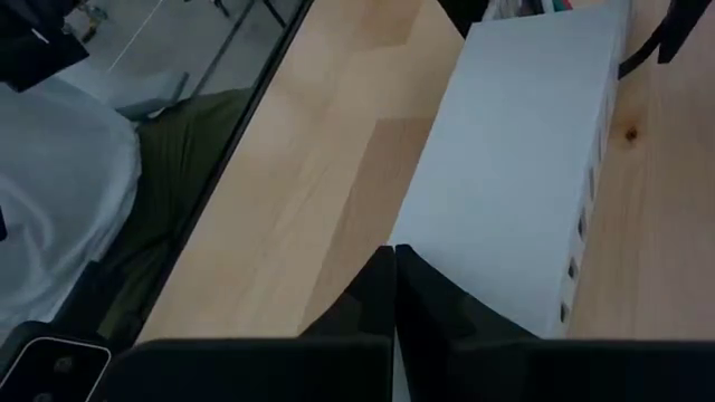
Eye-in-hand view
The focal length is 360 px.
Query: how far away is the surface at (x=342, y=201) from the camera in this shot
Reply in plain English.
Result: 16.1 cm, roughly.
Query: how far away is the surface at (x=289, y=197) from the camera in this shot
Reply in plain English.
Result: 17.7 cm, roughly.
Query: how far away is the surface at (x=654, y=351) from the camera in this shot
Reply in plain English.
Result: 3.5 cm, roughly.
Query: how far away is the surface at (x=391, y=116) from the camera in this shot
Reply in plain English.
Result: 16.8 cm, roughly.
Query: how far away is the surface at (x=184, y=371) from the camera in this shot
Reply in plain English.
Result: 3.6 cm, roughly.
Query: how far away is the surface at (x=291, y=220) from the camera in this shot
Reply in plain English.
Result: 17.0 cm, roughly.
